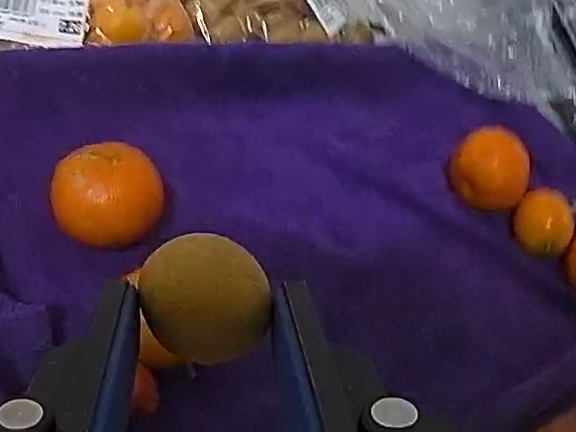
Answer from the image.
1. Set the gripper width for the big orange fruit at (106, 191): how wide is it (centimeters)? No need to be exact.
Approximately 4cm
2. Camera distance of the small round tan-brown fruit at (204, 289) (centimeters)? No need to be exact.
Approximately 11cm
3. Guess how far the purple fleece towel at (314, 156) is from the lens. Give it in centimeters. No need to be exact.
Approximately 29cm
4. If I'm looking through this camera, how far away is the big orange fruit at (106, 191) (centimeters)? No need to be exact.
Approximately 21cm
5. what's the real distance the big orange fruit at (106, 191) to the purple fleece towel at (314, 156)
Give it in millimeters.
Approximately 122mm
